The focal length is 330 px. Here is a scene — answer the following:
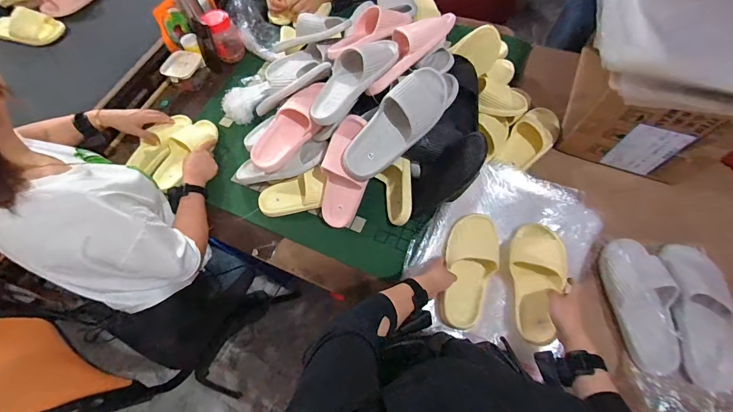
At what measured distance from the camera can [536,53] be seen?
1.229 meters

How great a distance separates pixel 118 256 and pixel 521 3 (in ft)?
5.853

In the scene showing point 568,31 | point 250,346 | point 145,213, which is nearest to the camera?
point 145,213

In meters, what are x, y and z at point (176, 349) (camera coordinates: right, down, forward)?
(-0.530, 0.401, 0.928)

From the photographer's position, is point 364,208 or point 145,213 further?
point 364,208

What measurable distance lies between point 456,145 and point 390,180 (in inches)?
6.91

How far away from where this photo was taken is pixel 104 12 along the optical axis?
1067mm

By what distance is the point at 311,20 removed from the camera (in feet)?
2.667

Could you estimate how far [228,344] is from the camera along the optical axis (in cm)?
128.8

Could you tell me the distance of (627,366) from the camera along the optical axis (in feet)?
2.126

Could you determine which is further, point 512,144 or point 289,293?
point 289,293

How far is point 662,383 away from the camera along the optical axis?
2.039 ft

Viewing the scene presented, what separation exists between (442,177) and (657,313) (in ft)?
1.575

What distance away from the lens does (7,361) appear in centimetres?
71.0

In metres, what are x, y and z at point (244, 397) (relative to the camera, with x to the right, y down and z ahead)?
(-0.451, 0.708, 1.226)

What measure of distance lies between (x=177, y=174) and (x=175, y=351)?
49.4cm

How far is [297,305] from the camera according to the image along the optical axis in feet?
4.317

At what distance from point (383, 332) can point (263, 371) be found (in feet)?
3.334

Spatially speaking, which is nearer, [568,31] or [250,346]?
[568,31]

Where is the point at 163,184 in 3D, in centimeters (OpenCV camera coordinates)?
(-53.5, -5.6, 87.7)

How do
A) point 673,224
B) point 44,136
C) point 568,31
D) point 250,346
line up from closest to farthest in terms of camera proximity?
point 44,136 → point 673,224 → point 568,31 → point 250,346

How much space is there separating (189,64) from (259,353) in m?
1.046

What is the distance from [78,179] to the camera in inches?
22.52
